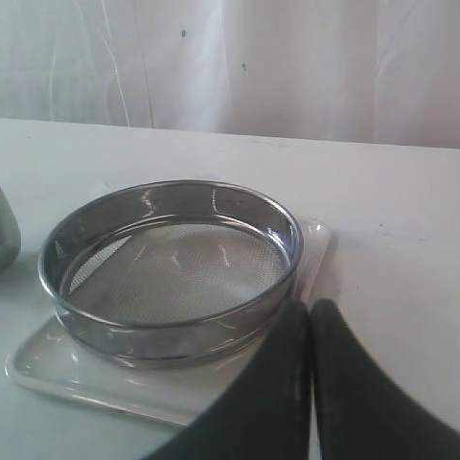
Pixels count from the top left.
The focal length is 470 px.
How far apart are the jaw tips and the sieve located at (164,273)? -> around 32.4 centimeters
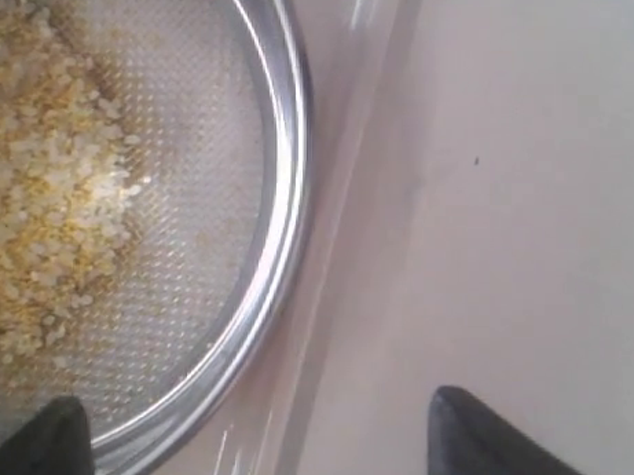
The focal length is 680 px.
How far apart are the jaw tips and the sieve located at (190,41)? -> around 13.6 centimeters
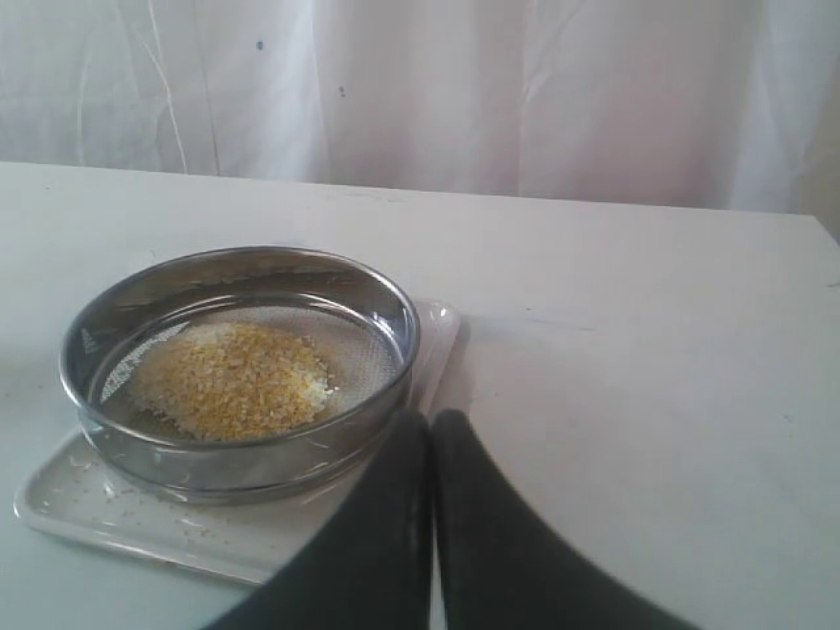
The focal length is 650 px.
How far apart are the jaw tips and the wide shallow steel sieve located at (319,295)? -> around 35.7 centimeters
